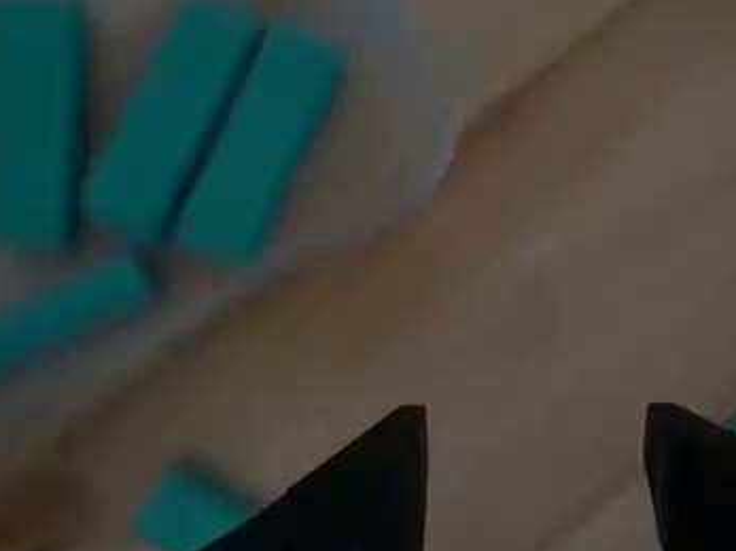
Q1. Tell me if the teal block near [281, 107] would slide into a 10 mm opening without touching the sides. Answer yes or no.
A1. No.

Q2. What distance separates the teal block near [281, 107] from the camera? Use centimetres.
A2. 21.1 cm, roughly.

